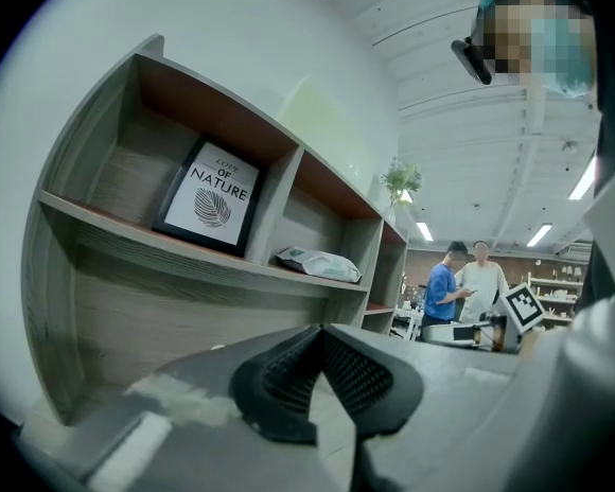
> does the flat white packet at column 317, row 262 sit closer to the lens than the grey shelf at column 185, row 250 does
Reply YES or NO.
NO
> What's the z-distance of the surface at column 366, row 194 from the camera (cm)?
60.5
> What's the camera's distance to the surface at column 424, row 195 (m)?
2.468
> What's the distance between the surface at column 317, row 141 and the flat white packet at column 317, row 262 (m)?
0.369
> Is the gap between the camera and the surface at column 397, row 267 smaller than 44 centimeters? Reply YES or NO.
NO
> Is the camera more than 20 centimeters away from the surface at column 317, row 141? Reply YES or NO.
YES
